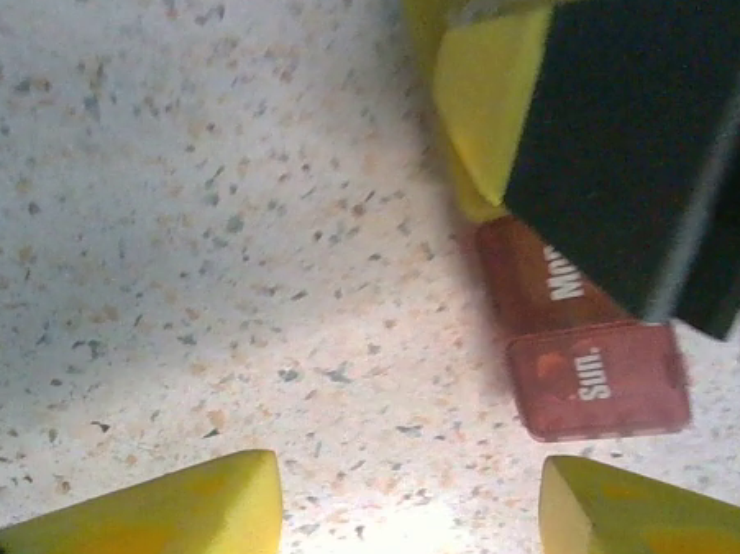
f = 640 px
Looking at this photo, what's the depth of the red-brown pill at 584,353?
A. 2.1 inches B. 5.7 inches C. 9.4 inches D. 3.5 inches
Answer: B
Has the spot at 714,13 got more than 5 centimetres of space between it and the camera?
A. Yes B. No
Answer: A
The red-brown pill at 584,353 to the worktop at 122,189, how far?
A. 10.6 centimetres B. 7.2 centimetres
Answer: A
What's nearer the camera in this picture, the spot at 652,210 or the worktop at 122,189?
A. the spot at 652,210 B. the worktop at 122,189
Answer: A
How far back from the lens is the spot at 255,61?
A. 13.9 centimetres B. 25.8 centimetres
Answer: A
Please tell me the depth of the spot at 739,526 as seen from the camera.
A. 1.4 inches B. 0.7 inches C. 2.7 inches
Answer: C
